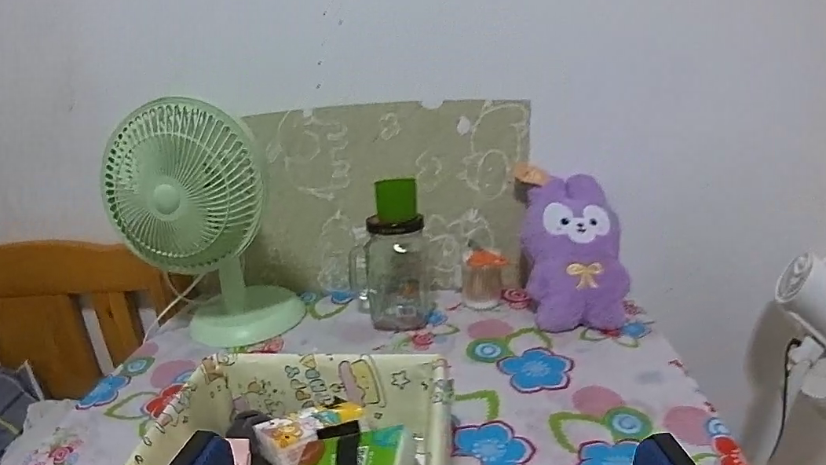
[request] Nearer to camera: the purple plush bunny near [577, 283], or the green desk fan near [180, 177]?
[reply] the green desk fan
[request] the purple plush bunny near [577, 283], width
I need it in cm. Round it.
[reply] 12 cm
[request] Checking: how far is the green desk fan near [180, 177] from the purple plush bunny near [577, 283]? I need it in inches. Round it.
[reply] 19 in
